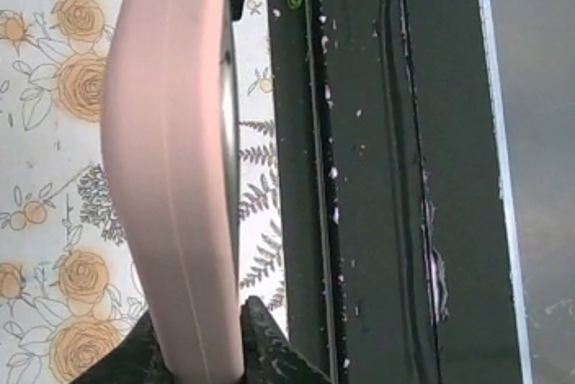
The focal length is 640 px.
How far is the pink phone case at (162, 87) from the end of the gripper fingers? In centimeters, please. 8.8 cm
